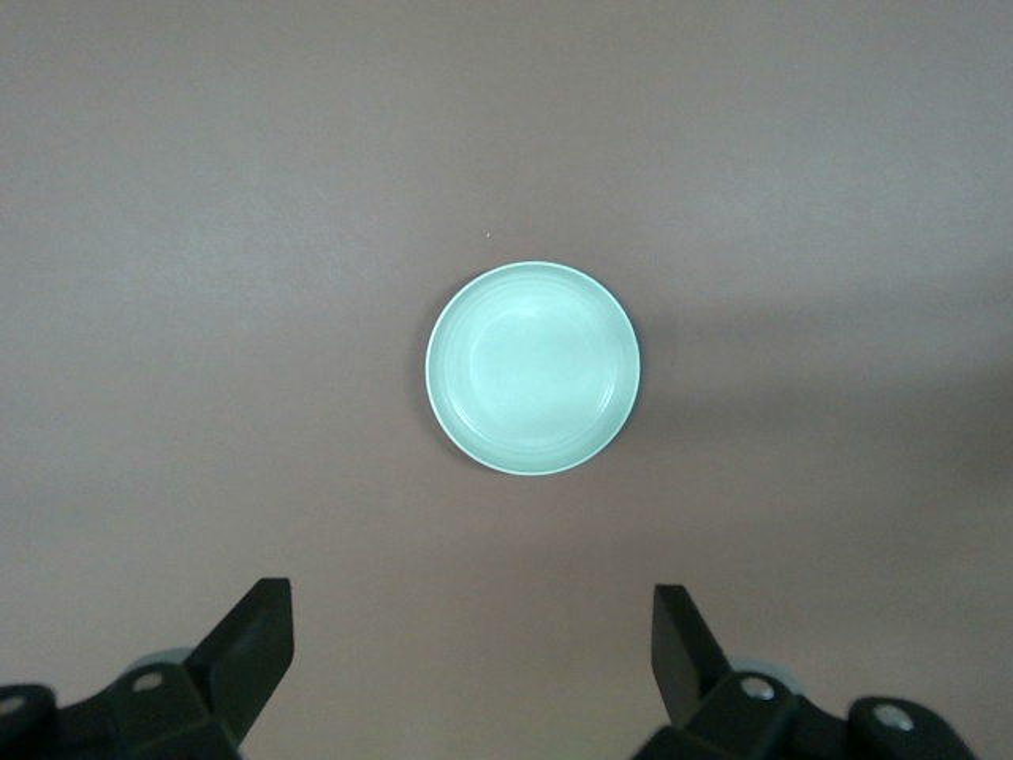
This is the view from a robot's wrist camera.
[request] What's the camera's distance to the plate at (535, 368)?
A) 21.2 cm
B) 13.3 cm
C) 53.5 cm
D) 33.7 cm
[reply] C
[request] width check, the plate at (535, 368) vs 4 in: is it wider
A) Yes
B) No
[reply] A
